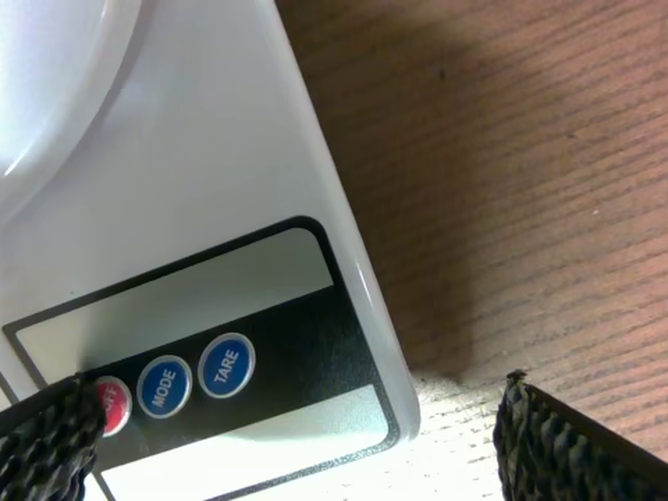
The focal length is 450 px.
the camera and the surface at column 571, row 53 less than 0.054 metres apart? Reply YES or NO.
NO
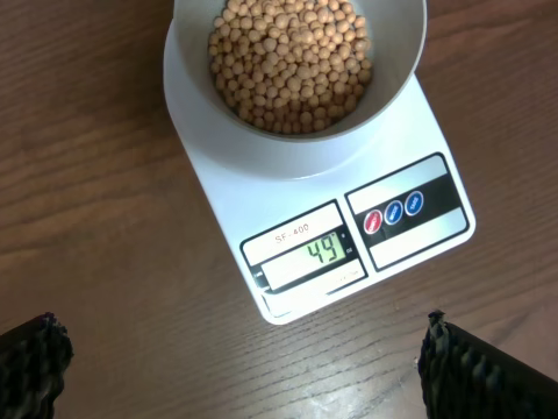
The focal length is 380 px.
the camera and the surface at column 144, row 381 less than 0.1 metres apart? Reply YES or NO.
NO
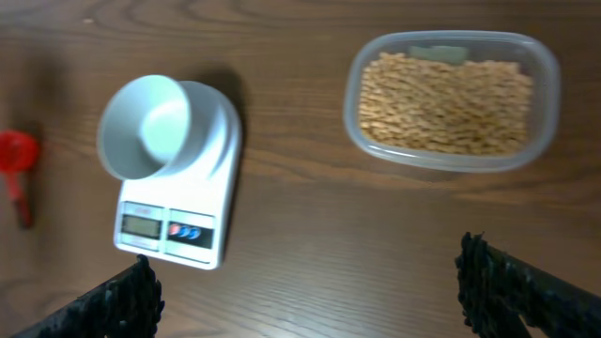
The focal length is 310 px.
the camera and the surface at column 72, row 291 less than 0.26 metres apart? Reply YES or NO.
NO
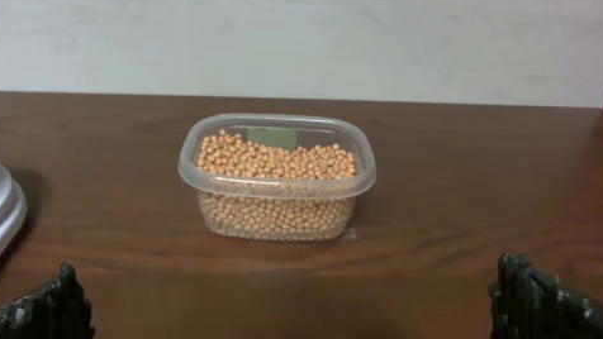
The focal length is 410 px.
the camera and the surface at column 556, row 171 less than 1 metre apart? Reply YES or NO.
YES
